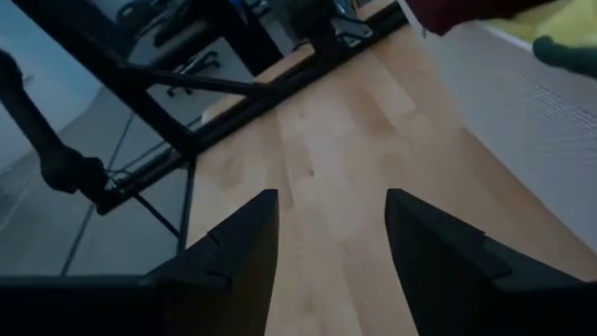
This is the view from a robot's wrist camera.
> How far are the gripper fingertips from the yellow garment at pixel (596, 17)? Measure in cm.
Measured from the fingertips, the yellow garment at pixel (596, 17) is 14.1 cm away.
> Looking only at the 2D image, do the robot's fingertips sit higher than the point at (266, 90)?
No.
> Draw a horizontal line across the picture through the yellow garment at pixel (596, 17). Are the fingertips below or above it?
The fingertips appear below the yellow garment at pixel (596, 17) in the picture.
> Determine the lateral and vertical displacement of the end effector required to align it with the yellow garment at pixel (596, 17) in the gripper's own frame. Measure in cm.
To center the yellow garment at pixel (596, 17) on the tool axis, the gripper moves 11.4 cm right and 5.3 cm up.
